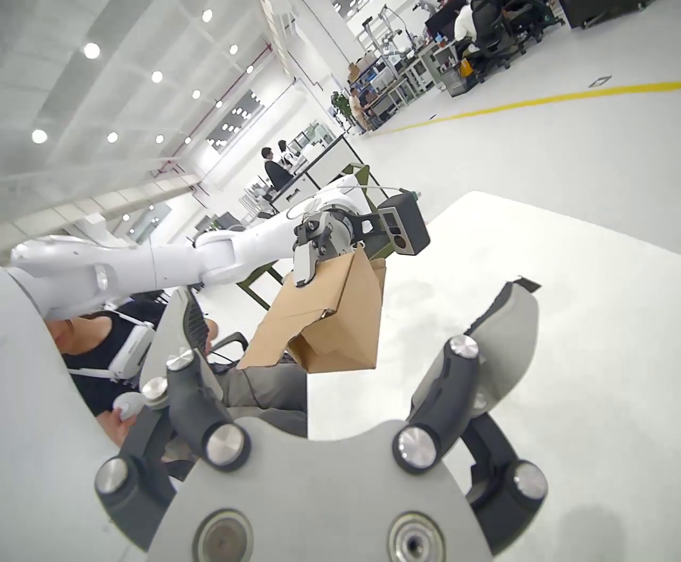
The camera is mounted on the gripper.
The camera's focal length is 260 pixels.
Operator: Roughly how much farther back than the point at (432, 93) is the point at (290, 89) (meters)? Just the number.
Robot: 1.55
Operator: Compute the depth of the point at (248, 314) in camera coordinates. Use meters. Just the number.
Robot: 2.97
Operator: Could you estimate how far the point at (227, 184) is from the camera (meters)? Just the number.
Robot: 5.49
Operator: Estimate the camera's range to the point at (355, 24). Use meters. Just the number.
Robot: 4.55
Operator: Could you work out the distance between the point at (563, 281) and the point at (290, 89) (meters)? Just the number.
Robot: 6.48
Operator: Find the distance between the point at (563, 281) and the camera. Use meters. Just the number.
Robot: 0.33
